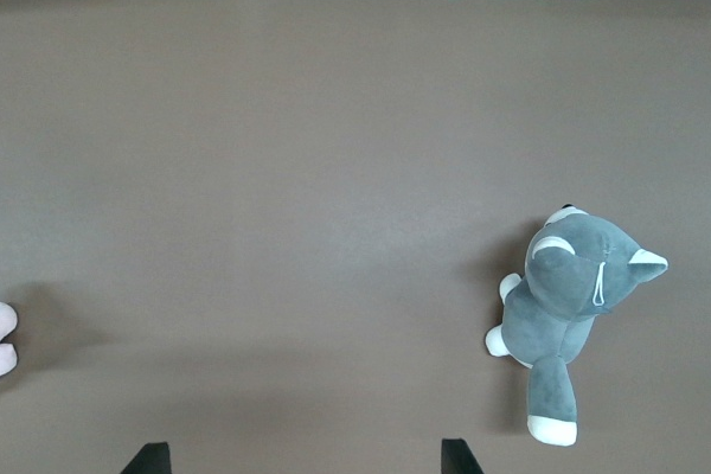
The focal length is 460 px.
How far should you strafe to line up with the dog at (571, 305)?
26.8 cm right
